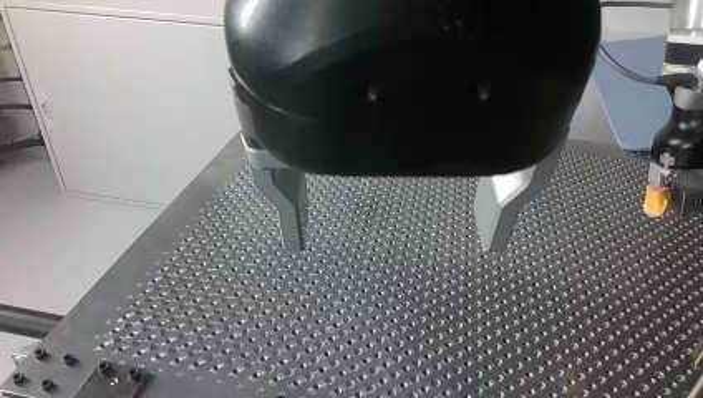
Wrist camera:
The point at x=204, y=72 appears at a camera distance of 5.2ft.
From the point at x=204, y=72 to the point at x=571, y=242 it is 4.2ft.
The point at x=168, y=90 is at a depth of 5.3ft.
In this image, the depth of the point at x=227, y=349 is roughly 1.7ft.
